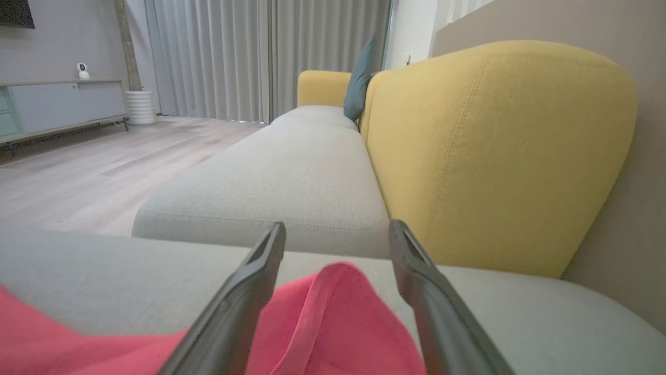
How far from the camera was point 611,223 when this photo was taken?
40.3cm

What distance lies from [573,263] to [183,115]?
14.130 ft

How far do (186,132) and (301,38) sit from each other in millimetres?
1817

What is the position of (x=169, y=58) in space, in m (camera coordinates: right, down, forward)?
(-2.166, -1.987, 3.316)

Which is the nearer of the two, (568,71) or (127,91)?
(568,71)

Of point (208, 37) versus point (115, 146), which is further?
point (208, 37)

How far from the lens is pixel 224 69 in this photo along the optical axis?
335.1 centimetres

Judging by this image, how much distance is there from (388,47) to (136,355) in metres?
3.67

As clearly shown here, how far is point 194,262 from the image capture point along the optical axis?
1.062 feet

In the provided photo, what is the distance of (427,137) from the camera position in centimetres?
44.3

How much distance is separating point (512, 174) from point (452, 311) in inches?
15.85

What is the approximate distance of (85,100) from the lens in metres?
2.11

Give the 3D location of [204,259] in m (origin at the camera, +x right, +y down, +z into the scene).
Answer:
(-0.169, 0.067, 0.336)

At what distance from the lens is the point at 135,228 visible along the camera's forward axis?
0.53 meters

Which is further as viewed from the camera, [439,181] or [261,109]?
[261,109]

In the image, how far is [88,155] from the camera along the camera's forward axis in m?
1.82

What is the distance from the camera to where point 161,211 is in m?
0.52

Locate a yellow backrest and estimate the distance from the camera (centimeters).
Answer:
(495, 156), 37.4 centimeters
